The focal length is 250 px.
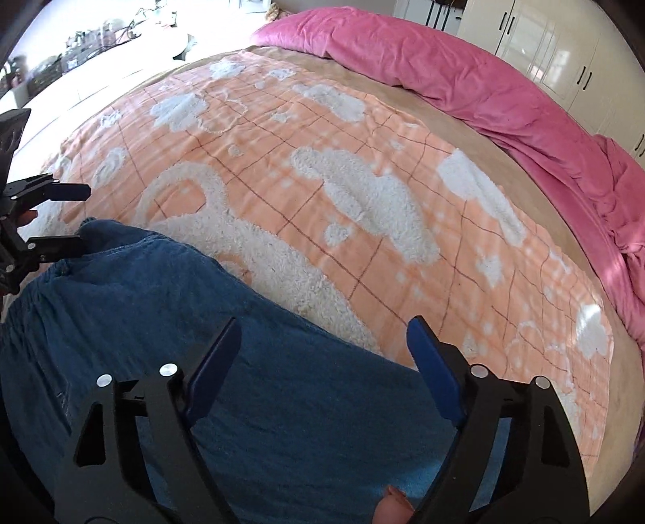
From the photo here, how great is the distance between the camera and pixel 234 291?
143mm

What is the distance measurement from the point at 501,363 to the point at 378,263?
14.0cm

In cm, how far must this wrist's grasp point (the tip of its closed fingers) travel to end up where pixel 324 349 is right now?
2.1

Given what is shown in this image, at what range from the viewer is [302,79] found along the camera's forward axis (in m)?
0.38

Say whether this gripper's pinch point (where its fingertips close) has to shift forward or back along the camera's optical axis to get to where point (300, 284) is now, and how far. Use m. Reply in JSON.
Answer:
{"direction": "forward", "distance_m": 0.046}

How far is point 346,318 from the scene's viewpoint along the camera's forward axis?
166 mm

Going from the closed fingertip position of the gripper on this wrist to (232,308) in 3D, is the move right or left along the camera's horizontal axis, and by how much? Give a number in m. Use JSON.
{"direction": "left", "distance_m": 0.054}

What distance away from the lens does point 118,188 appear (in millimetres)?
197

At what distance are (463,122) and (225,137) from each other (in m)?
0.49

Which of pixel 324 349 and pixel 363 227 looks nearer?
pixel 324 349

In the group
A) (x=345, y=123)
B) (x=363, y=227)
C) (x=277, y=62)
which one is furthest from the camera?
(x=277, y=62)

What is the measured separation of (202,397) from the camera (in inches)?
2.55

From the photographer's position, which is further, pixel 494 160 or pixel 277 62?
pixel 277 62

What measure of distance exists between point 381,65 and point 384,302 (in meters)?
0.56

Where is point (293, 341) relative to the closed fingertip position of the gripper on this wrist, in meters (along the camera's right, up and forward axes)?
(-0.018, -0.013, 0.010)

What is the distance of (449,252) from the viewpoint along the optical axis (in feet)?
0.67

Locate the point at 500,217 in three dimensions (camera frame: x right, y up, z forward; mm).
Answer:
(204, 45, 228)

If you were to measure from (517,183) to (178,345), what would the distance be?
0.52 meters

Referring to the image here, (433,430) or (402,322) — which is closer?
(433,430)

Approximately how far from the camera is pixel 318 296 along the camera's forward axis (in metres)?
0.17

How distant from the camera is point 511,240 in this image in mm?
219

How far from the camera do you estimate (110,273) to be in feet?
0.41

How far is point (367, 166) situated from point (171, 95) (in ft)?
1.22

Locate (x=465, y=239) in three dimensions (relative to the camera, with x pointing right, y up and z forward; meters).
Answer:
(0.140, 0.017, 0.214)

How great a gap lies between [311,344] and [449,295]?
12.0 cm

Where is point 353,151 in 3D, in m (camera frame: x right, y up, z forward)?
(0.036, 0.122, 0.267)

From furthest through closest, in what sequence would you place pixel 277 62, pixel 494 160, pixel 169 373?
pixel 277 62, pixel 494 160, pixel 169 373
